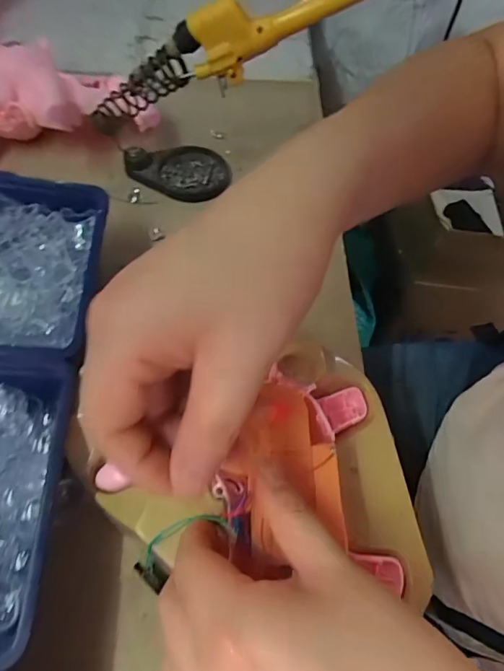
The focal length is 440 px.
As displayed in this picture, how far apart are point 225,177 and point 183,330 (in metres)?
0.311

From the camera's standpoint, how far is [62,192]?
1.034 feet

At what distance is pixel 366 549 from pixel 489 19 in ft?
3.467

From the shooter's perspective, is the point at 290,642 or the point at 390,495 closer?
the point at 290,642

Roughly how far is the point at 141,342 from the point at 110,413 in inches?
0.99

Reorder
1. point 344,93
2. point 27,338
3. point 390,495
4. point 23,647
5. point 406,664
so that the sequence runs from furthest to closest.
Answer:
point 344,93, point 27,338, point 390,495, point 23,647, point 406,664

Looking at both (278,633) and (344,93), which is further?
(344,93)

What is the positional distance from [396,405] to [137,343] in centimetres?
31.6

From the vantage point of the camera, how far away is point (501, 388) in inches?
12.57

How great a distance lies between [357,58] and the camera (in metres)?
0.737

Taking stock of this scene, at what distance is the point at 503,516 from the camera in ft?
0.837

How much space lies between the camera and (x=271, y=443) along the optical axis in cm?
22.1

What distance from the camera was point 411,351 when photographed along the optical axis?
42.7cm

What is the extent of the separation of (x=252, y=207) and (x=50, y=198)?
227 mm

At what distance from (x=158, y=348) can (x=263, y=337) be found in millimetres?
33

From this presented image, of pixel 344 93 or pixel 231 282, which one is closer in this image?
pixel 231 282

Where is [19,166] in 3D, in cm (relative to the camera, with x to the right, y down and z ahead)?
(-21.8, -15.9, 41.0)

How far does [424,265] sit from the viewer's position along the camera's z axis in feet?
2.423

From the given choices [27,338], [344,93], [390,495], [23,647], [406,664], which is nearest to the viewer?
[406,664]

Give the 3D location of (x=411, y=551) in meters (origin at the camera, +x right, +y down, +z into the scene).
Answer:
(0.082, 0.112, 0.226)

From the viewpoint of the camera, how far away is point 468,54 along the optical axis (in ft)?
0.815

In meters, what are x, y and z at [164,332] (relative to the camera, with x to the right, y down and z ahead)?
(-0.026, -0.001, 0.132)

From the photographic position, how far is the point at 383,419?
0.864 ft
